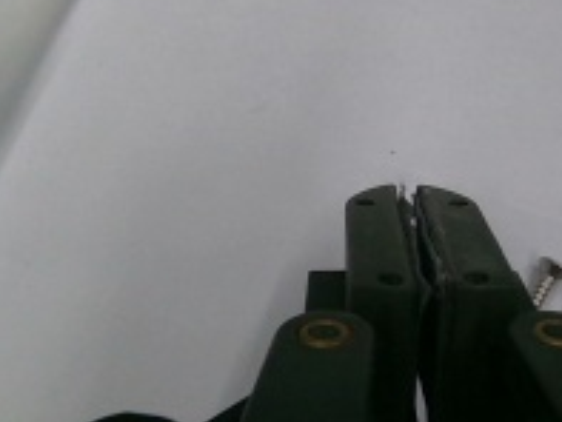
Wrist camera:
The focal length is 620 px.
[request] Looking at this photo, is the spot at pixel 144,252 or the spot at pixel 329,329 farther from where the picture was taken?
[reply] spot at pixel 144,252
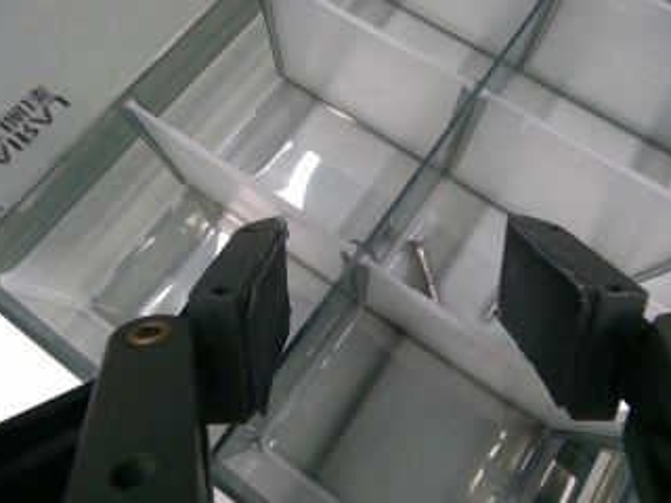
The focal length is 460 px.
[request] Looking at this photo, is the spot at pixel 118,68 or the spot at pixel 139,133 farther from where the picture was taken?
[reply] spot at pixel 118,68
